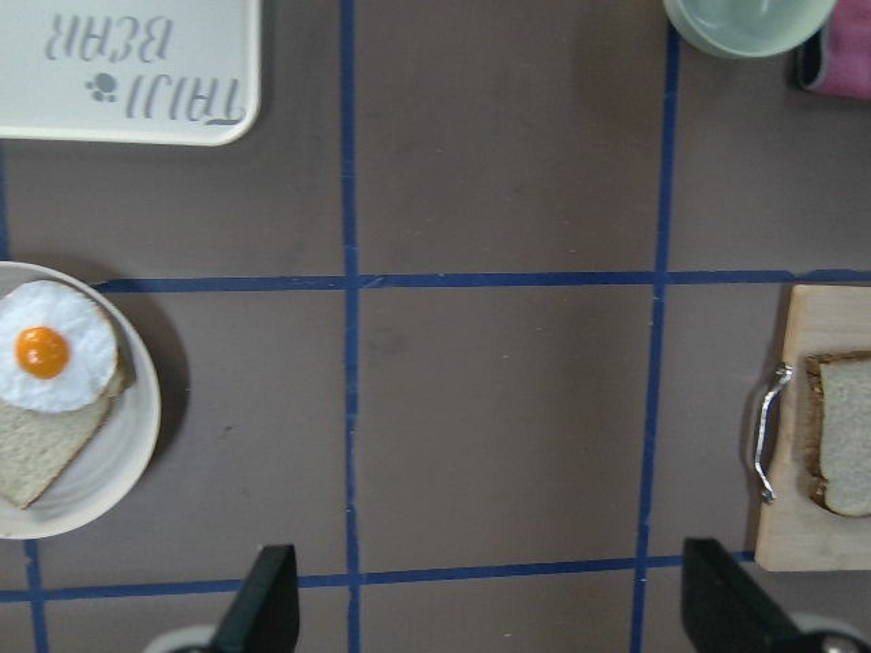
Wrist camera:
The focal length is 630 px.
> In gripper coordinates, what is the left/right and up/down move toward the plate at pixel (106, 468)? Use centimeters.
Shift 25.8 cm to the left and 8.1 cm down.
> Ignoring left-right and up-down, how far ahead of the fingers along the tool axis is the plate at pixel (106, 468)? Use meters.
Around 0.299 m to go.
